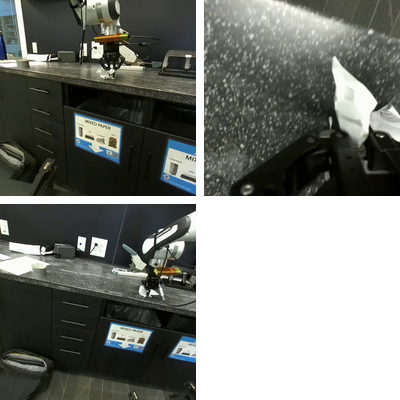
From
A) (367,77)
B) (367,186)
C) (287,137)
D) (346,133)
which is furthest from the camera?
(287,137)

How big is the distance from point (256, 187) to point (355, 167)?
1.74 inches

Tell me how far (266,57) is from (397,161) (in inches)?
4.93

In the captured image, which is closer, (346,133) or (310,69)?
(346,133)

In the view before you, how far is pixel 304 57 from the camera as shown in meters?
0.166

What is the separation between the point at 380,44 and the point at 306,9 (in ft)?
0.210

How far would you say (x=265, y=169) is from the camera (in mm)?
96

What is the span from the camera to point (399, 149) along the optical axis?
0.102 meters

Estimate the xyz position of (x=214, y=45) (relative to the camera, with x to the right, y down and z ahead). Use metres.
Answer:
(-0.074, -0.045, 0.174)

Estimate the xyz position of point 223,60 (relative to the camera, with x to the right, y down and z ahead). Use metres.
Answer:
(-0.067, -0.033, 0.176)

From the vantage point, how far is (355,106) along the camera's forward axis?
0.135 m

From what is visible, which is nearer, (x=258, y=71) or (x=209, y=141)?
(x=258, y=71)

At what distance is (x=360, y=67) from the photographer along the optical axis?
6.34 inches

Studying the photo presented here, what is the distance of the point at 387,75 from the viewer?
16.0 centimetres

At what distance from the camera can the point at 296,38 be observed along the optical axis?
16.3cm

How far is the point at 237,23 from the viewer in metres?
0.167

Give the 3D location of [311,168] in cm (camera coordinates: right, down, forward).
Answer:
(0.6, 4.3, 12.0)

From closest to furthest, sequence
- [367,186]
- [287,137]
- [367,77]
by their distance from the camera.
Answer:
[367,186] < [367,77] < [287,137]

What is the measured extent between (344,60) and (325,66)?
0.053ft

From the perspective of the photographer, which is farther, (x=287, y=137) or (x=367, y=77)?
(x=287, y=137)

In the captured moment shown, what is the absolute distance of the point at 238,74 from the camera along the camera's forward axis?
0.177 meters

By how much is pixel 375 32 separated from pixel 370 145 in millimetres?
87

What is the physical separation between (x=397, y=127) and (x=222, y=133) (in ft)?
0.518
